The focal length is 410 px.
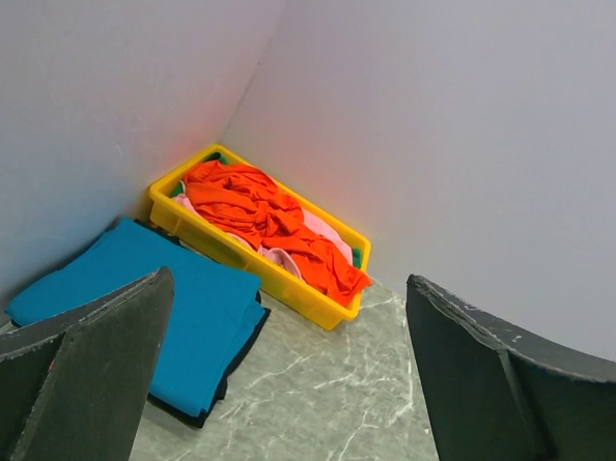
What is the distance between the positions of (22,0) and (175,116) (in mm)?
300

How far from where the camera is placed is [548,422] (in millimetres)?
63

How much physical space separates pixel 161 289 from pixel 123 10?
309mm

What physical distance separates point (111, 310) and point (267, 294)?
0.557 meters

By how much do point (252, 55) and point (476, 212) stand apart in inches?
19.21

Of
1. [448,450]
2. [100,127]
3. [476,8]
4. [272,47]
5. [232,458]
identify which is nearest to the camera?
[448,450]

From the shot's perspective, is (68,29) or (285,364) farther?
(285,364)

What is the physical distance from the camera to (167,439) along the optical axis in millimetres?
417

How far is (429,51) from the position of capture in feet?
2.154

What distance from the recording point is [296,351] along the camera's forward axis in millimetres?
597

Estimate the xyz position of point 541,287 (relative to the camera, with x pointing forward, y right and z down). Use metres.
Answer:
(0.777, 0.449, 0.110)

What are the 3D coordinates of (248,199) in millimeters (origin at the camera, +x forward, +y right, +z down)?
(680, -100, -52)

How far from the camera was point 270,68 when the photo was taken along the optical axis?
0.740 m

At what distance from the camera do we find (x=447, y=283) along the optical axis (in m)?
0.827

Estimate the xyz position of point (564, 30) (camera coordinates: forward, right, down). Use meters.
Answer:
(0.595, 0.377, -0.294)

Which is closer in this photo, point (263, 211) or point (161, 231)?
point (161, 231)

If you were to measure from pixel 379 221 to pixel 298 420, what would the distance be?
42.4cm

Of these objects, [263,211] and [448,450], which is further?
[263,211]

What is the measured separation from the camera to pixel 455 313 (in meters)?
0.104

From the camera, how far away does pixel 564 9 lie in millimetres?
585

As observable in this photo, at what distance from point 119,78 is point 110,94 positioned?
0.018 meters

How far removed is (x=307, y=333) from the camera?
63.7cm

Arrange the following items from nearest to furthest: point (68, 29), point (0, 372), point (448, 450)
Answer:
point (0, 372), point (448, 450), point (68, 29)
